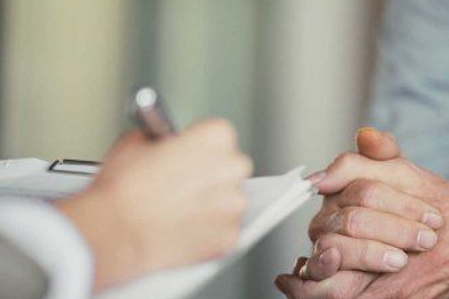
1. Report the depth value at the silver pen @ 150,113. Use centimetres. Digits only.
143.2
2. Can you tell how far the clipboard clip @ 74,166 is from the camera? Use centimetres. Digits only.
162.9
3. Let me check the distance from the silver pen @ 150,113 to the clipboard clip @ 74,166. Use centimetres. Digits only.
22.5
